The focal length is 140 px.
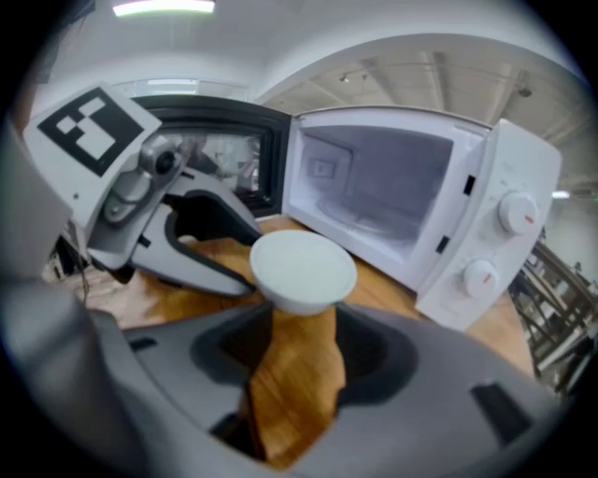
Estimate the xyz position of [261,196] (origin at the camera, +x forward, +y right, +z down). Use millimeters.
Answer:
(313, -97, -92)

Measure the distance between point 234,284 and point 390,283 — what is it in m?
0.225

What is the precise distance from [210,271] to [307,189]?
350mm

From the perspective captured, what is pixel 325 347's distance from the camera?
0.388 ft

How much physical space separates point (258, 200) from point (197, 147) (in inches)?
6.40

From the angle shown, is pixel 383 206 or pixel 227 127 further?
pixel 383 206

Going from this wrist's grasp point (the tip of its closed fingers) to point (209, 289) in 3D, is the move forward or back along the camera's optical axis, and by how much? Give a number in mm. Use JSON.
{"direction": "back", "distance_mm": 20}

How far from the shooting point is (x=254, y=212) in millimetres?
306

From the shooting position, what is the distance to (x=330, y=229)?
27.5 centimetres

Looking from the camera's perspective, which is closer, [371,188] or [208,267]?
[208,267]

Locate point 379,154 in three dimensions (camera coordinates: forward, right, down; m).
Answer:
(0.377, 0.242, -0.258)

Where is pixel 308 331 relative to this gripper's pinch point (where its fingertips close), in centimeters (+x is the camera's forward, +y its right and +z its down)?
(2.6, 1.3, 4.9)

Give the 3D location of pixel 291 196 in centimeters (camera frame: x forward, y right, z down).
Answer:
(34.0, -2.8, -9.8)

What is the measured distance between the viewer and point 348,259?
13.0cm

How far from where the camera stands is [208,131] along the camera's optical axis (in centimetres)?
16.9

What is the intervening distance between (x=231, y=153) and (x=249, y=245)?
19.1 centimetres

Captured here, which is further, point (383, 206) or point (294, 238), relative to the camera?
point (383, 206)

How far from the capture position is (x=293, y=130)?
0.262 meters

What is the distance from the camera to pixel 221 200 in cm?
12.4

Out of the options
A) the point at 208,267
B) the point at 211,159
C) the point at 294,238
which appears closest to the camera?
the point at 208,267

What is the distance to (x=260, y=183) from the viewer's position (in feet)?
0.983

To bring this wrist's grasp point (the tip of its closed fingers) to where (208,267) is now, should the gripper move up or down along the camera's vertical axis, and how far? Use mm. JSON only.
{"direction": "up", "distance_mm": 30}

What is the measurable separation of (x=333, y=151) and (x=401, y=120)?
0.280 meters

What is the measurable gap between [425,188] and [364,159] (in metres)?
0.212

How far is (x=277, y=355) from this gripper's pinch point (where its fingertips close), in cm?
6.2

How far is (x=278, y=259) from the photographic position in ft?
0.416

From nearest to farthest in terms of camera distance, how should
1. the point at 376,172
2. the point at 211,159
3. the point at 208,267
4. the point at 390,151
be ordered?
the point at 208,267 → the point at 211,159 → the point at 390,151 → the point at 376,172
